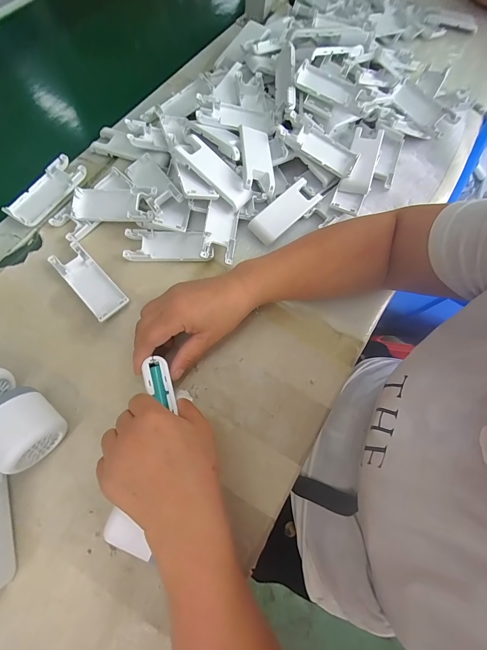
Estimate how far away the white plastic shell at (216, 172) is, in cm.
36.3
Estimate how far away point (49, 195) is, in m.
0.373
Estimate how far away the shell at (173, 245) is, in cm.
36.4
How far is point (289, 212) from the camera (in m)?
0.385
